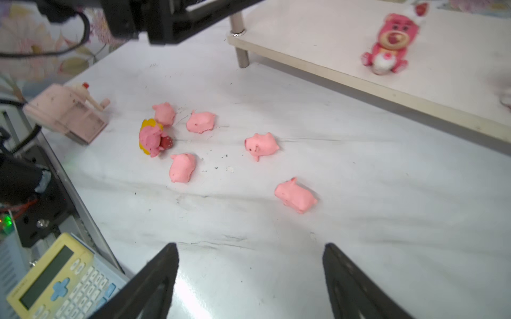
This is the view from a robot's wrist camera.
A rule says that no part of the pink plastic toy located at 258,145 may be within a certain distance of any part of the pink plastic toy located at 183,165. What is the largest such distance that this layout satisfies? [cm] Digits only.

8.0

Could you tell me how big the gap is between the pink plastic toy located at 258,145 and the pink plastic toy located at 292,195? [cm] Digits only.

5.1

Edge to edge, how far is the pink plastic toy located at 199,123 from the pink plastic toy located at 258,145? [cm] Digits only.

7.5

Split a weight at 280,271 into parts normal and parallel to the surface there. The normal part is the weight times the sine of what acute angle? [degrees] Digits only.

90

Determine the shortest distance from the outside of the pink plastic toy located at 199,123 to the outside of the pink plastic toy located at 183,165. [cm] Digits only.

4.5

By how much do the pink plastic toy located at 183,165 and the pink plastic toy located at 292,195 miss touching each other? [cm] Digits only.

12.7

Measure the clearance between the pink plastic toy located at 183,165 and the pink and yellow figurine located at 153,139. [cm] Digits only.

3.3

